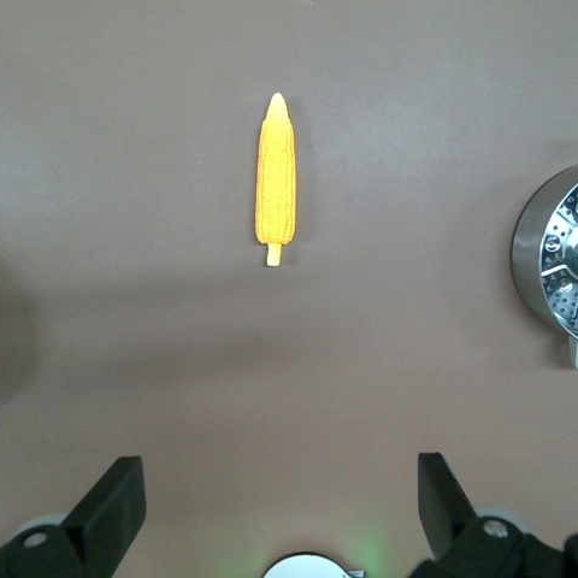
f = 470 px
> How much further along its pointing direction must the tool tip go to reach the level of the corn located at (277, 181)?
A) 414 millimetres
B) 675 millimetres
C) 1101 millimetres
A) 414 millimetres
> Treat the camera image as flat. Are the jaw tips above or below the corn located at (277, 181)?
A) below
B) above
A) below
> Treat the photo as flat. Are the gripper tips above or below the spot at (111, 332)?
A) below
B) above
A) below
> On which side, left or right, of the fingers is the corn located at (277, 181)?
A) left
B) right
A) left
